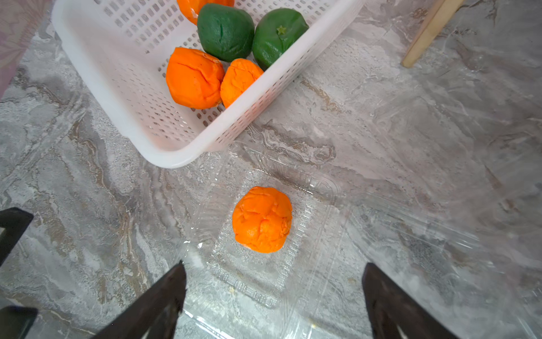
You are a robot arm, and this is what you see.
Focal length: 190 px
Prompt: In the eye-in-hand camera, how far vertically is the white basket at (164, 157) from the gripper's approach line in cm?
Response: 2.2 up

Prompt: need to line the fingers up with the white basket at (164, 157), which way, left or right?
Response: left

Prompt: Is the white basket at (164, 157) beyond where the jaws end up after a 15cm advance along their pointing direction? Reply YES or NO.
Response: NO

